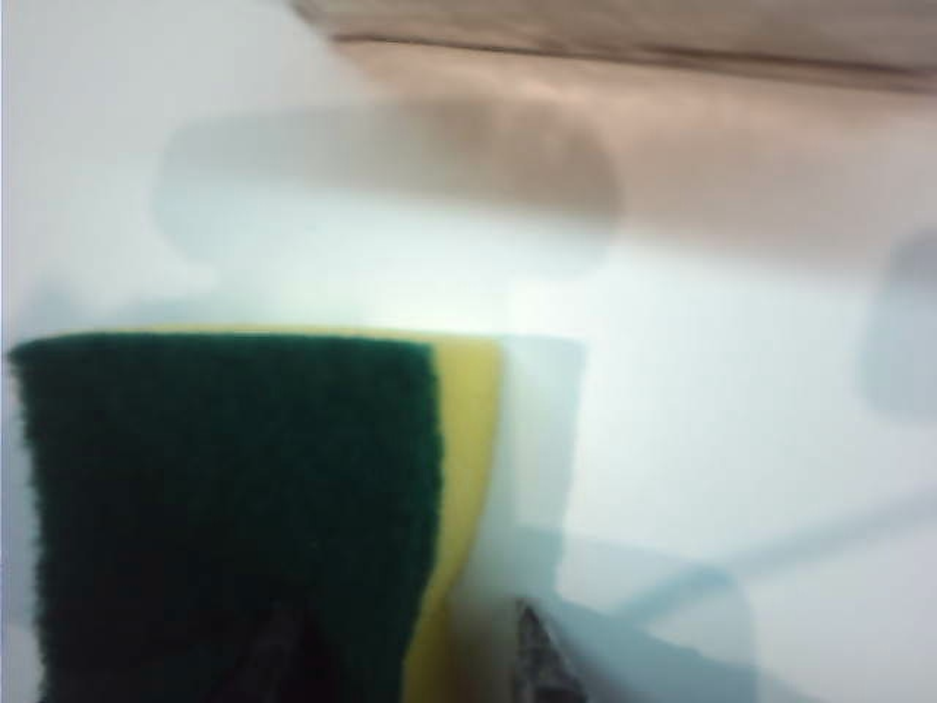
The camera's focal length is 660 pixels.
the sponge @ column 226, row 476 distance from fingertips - 3.5 centimetres
